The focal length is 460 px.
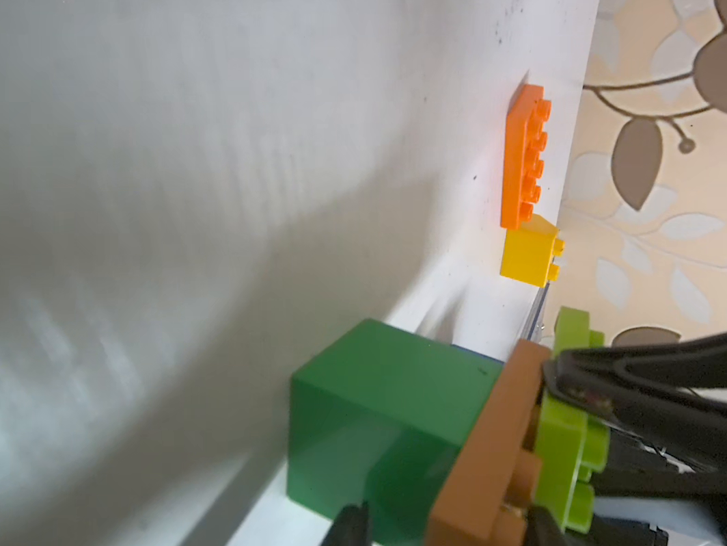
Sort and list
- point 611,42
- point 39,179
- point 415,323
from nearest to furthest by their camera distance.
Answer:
point 39,179 → point 415,323 → point 611,42

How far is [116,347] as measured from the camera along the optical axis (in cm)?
6.3

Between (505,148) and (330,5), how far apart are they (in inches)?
5.87

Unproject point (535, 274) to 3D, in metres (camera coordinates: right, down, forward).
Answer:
(0.104, 0.001, 0.262)

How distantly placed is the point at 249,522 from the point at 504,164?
0.577 feet

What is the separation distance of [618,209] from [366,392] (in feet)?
1.865

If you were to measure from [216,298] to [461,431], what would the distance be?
0.161 ft

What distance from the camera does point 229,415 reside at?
8.5 cm

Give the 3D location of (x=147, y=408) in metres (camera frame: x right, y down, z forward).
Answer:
(-0.029, 0.018, 0.070)

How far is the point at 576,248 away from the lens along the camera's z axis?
0.604 metres

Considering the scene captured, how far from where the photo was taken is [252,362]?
8.7cm

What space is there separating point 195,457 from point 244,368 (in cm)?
1.5

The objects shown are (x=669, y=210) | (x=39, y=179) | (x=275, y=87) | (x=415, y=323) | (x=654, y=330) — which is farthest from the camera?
(x=654, y=330)

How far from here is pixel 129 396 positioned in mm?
67

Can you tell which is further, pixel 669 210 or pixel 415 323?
pixel 669 210

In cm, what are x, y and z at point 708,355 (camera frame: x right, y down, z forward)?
(8.7, 2.0, 10.2)

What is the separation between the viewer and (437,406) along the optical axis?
0.304 ft

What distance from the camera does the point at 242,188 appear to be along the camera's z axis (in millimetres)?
73

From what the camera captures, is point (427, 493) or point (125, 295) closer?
point (125, 295)

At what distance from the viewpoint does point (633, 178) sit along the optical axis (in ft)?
1.706

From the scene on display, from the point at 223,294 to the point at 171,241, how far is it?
13mm

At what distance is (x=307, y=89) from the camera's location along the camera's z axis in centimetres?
7.9

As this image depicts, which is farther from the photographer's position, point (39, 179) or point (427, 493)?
point (427, 493)
